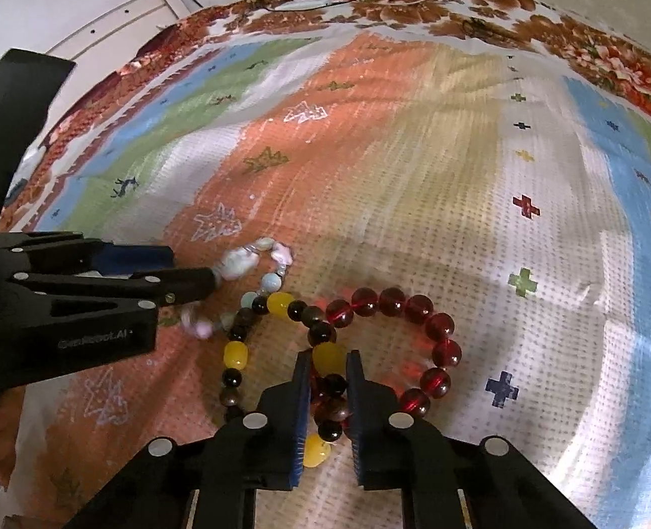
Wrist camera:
Can you measure the spot at pixel (120, 83) to the spot at pixel (235, 155), in cm?
approx. 64.7 cm
Which of the spot at pixel (422, 413) and the spot at pixel (235, 155) is at the greater distance from the camera?
the spot at pixel (235, 155)
Give an estimate of the distance between the spot at pixel (281, 124) and the spot at pixel (555, 478). Give it in cm.
approx. 31.4 cm
What's the spatial distance between the spot at pixel (165, 189) and the spot at pixel (422, 413), in cm?
approx. 25.2 cm
Where along the depth axis is the spot at pixel (555, 478), counting from the camera, in cm?
approx. 8.1 cm
